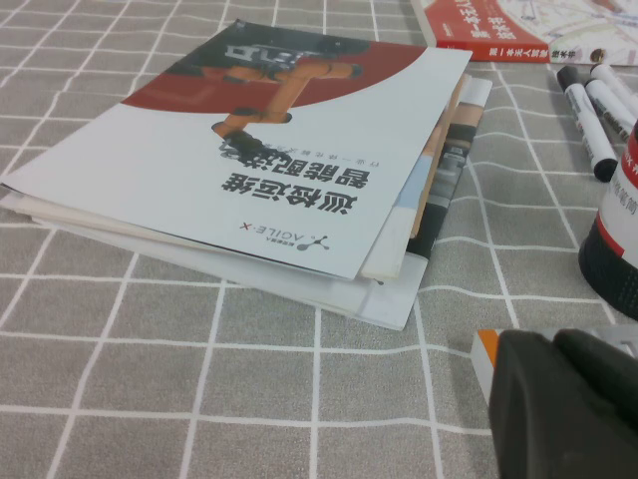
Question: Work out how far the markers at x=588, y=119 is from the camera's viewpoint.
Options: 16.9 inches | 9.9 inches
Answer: 16.9 inches

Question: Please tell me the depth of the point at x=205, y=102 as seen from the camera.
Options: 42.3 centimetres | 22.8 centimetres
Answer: 42.3 centimetres

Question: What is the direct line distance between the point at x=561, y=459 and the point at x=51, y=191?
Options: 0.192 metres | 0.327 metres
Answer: 0.327 metres

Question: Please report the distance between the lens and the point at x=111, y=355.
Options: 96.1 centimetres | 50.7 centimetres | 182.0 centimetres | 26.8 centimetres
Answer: 26.8 centimetres

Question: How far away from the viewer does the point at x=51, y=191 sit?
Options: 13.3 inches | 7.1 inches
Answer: 13.3 inches

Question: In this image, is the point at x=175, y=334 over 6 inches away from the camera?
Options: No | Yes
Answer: Yes

